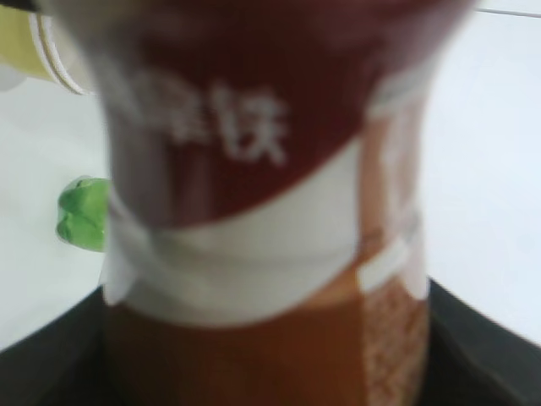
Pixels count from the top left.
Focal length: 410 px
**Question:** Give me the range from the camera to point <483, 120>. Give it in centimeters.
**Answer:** 48.7cm.

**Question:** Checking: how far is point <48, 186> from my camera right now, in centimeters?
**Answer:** Roughly 33.7cm.

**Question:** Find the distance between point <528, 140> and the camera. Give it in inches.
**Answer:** Approximately 19.3in.

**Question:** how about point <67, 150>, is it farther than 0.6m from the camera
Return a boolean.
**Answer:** false

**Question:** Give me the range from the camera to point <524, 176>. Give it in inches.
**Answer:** It's roughly 19.3in from the lens.

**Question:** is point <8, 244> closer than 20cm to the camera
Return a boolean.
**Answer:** false

